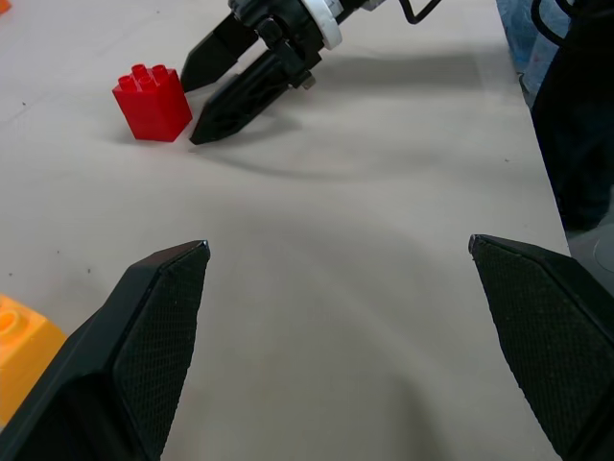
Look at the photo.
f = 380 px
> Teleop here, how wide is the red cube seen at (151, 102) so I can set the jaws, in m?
About 0.043 metres, judging by the image.
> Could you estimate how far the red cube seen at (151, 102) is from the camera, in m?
The red cube seen at (151, 102) sits about 0.243 metres away.
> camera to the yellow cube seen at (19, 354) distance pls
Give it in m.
Somewhere near 0.123 metres.
